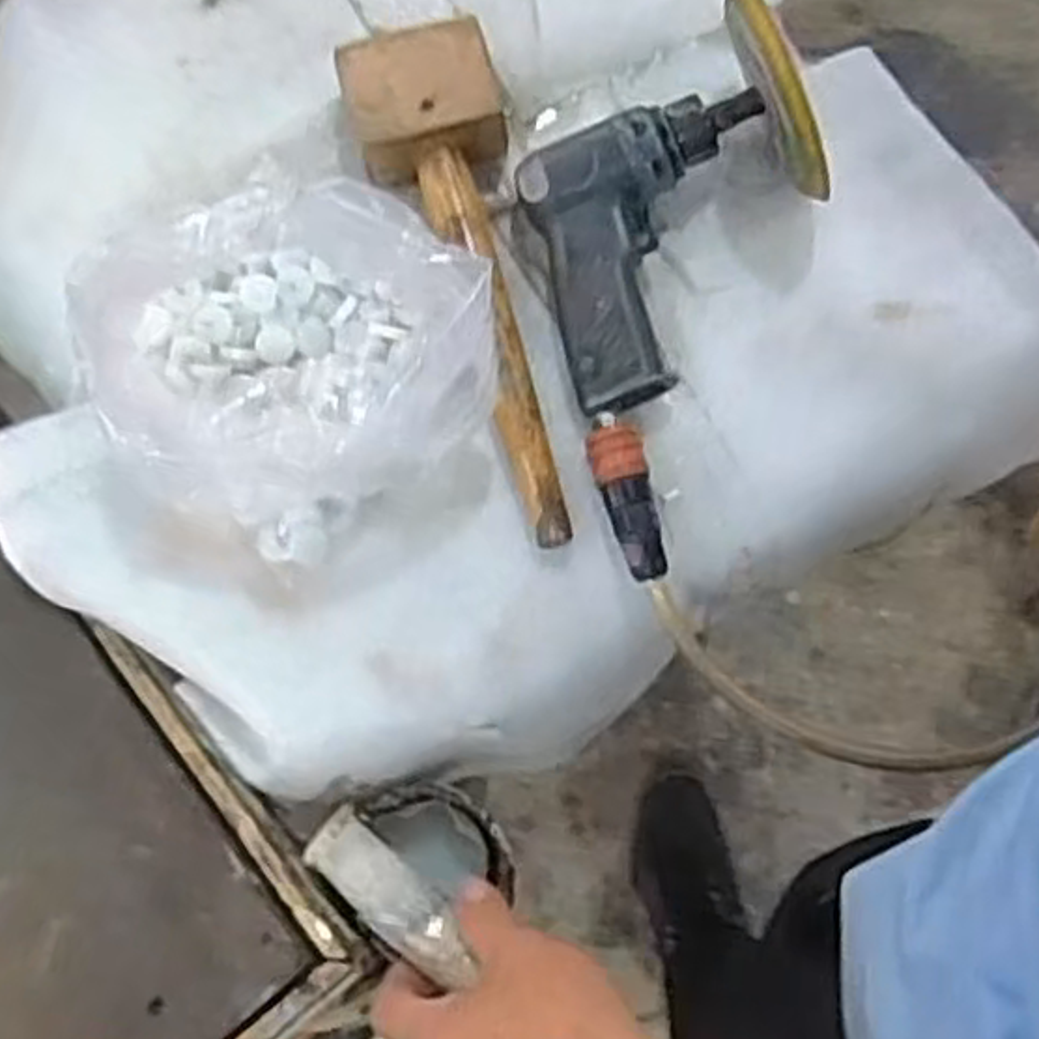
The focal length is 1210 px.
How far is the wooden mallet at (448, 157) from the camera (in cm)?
60.7
